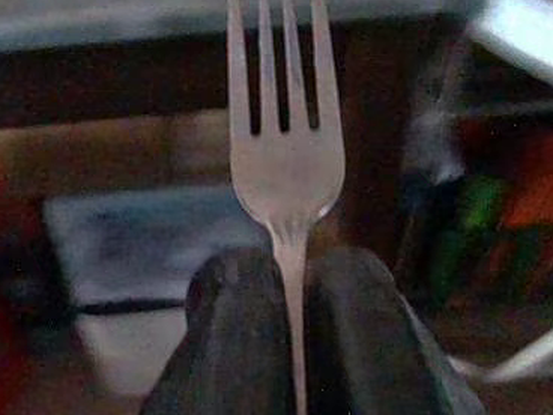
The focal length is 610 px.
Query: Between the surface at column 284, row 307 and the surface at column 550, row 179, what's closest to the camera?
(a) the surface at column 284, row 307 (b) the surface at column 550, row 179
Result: a
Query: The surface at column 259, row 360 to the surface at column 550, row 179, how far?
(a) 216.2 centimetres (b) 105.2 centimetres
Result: b
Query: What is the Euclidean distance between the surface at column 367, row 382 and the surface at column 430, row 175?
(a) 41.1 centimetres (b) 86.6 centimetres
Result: b
